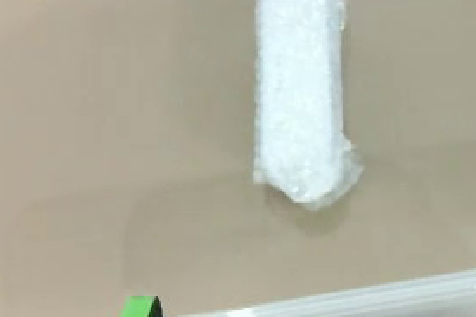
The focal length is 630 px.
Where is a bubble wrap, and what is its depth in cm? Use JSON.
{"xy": [307, 158], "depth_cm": 41.0}
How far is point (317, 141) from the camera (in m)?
0.41
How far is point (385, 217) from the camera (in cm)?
48.4
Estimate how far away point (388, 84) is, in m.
0.52
